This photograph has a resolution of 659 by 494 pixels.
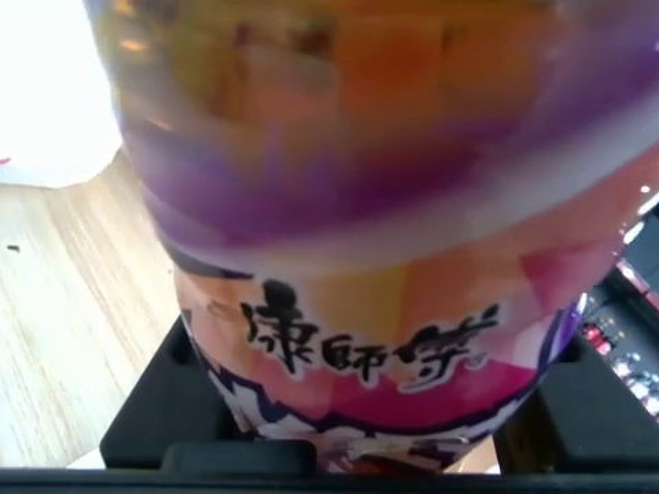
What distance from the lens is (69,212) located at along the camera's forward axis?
1.009 ft

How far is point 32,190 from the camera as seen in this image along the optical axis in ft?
0.95

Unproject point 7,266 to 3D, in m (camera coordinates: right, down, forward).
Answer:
(-0.167, 0.010, 0.229)

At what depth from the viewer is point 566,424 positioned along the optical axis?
0.221 ft

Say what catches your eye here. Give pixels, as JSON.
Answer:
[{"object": "bottle", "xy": [398, 206]}]

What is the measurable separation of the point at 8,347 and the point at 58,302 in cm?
4.6

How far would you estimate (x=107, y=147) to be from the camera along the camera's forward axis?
31.0 cm

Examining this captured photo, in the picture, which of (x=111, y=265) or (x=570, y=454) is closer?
(x=570, y=454)

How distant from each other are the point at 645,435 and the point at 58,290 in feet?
0.88

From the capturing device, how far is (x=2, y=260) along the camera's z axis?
0.751 feet

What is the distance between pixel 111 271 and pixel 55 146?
0.09 metres

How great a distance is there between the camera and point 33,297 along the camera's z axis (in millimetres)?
229

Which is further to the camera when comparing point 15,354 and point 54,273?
point 54,273

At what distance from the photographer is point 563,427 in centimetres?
6.7

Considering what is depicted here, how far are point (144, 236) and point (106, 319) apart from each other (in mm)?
123

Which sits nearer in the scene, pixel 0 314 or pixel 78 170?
pixel 0 314

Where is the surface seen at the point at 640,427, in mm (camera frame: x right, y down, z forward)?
(47, 28, 67)

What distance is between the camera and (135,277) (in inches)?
12.58
